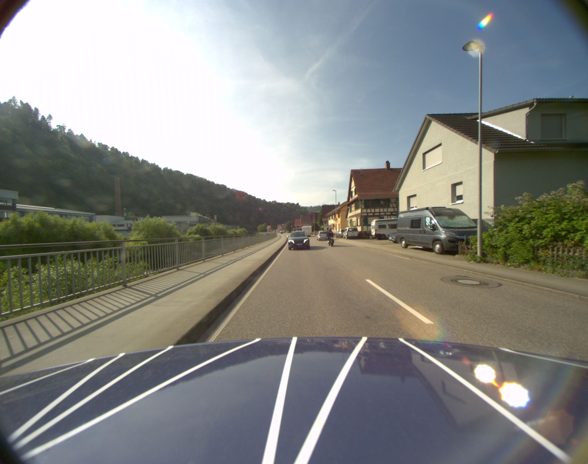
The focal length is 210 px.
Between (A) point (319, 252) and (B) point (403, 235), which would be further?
(A) point (319, 252)

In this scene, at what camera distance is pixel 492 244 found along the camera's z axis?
23.8ft

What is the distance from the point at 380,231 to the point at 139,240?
50.8 metres

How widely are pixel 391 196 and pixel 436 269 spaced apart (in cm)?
2357

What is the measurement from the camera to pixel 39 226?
26.6m

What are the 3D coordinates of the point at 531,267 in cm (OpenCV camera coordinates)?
(707, 101, 619)

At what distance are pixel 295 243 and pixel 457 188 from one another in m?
12.1

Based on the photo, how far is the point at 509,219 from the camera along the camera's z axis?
22.1 feet

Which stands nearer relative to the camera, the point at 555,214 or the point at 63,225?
the point at 555,214

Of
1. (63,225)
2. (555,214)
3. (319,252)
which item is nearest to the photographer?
(555,214)

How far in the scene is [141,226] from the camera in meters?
52.0

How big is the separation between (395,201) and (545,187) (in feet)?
64.2

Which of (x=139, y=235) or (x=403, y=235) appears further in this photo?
(x=139, y=235)

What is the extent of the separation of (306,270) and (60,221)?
39.2 m

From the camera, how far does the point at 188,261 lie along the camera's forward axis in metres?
8.62

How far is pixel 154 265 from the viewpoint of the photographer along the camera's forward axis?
660 cm

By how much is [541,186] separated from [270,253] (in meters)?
14.9

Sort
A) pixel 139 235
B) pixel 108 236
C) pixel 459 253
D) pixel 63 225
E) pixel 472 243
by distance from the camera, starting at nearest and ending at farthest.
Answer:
pixel 472 243
pixel 459 253
pixel 63 225
pixel 108 236
pixel 139 235

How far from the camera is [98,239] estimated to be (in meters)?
32.0

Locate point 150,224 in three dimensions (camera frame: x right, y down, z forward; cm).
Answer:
(-3709, -241, 5313)

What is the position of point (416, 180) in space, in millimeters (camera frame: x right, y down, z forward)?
(9551, -4206, 16203)

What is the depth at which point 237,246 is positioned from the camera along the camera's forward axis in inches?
623

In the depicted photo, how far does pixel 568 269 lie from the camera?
5410mm
